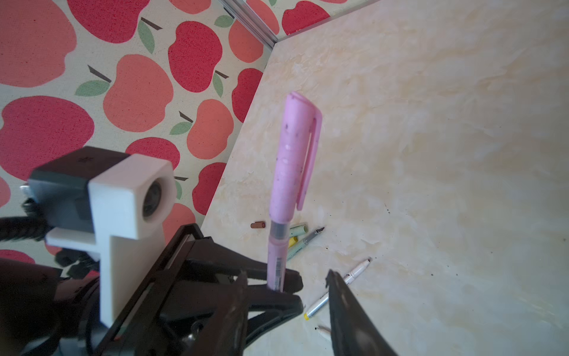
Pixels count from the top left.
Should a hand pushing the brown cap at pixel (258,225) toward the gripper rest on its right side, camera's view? no
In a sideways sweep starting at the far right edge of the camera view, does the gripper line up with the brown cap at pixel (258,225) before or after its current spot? after
